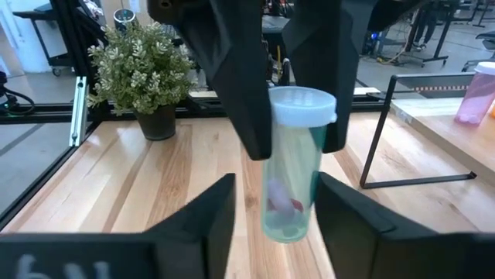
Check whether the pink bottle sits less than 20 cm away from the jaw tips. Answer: no
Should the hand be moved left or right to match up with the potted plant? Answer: left
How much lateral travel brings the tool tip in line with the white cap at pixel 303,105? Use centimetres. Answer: right by 0.8 cm
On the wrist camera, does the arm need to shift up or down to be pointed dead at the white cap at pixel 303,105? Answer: up
